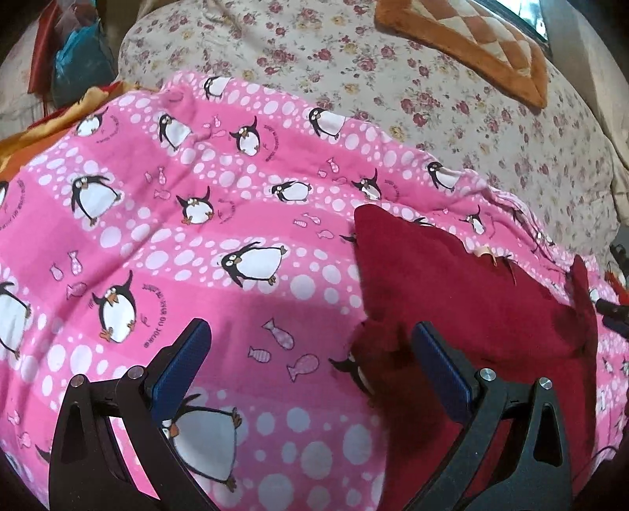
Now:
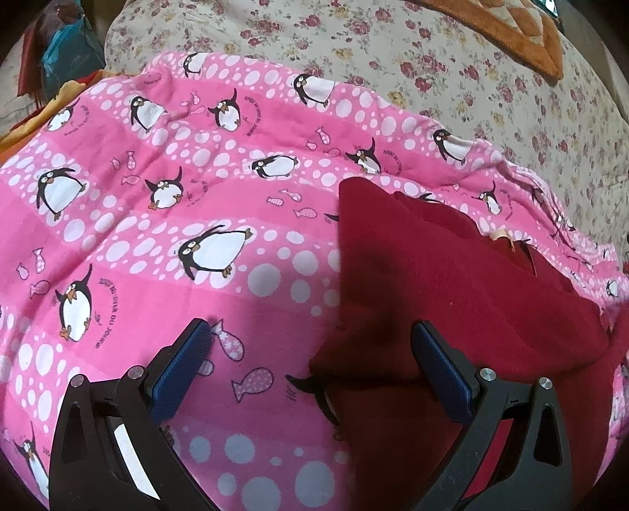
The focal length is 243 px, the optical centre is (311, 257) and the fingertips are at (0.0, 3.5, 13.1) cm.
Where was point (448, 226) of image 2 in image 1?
[444, 244]
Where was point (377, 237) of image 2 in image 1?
[392, 254]
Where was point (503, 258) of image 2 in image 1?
[487, 271]
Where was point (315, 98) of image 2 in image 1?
[327, 131]
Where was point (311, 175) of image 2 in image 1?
[323, 201]
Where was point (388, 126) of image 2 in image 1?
[390, 159]
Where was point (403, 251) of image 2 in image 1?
[412, 266]
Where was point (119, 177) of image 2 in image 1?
[151, 190]
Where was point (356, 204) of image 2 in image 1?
[371, 227]
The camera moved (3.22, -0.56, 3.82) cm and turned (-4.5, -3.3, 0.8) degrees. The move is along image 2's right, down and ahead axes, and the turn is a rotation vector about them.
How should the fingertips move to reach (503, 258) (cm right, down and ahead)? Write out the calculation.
In image 1: (487, 271)
Lens distortion: too large to triangulate
Depth by eye ≈ 16.6 cm
Right of the camera ≈ 17.0 cm
Down from the camera ≈ 0.0 cm
Offset = (right, down, depth) − fingertips = (17.0, 0.0, 16.6) − (0.0, 3.5, 13.1) = (17.0, -3.5, 3.5) cm
Between the fingers? no
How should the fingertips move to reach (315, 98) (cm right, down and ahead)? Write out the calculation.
In image 1: (327, 131)
Lens distortion: too large to triangulate
Depth by eye ≈ 24.7 cm
Right of the camera ≈ 0.5 cm
Down from the camera ≈ -19.2 cm
Offset = (right, down, depth) − fingertips = (0.5, -19.2, 24.7) − (0.0, 3.5, 13.1) = (0.5, -22.7, 11.6) cm
Between the fingers? no
